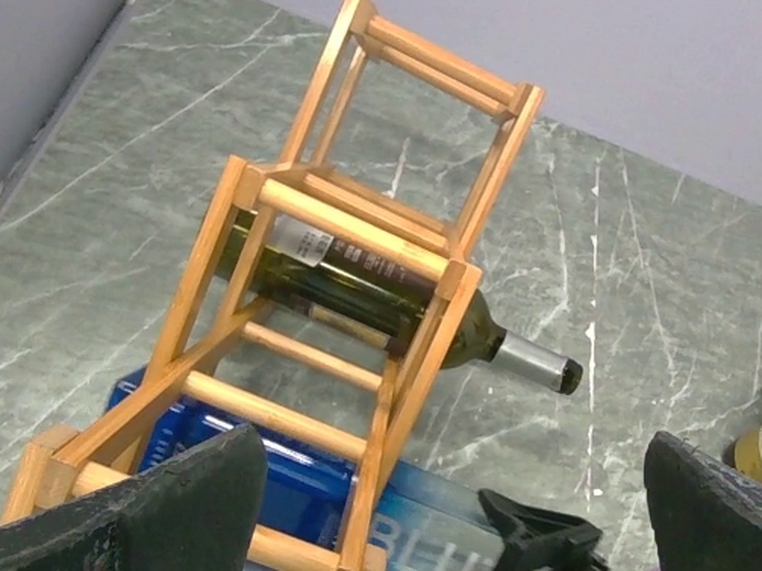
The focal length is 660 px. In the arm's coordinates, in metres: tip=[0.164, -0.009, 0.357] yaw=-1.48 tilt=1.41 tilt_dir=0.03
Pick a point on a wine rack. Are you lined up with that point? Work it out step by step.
Wine rack: at (73, 462)
Going straight down, the gripper lands at: (343, 551)
Error right in the picture ≈ -0.098 m
Error up in the picture ≈ 0.020 m
Picture right, in the arm's axes = (cos(yaw), sin(yaw)) = (cos(-1.48), sin(-1.48)) = (0.091, -0.996)
Picture up, in the arm's axes = (-sin(yaw), cos(yaw)) = (0.996, 0.091)
Move = error right · picture right + error up · picture up = -0.098 · (0.091, -0.996) + 0.020 · (0.996, 0.091) = (0.011, 0.099) m
Target = tip + move = (0.164, -0.009) + (0.011, 0.099) = (0.175, 0.090) m
Length of the move = √(0.011² + 0.099²) = 0.100 m
Lined up (within 0.02 m)? 0.100 ≥ 0.02, so no
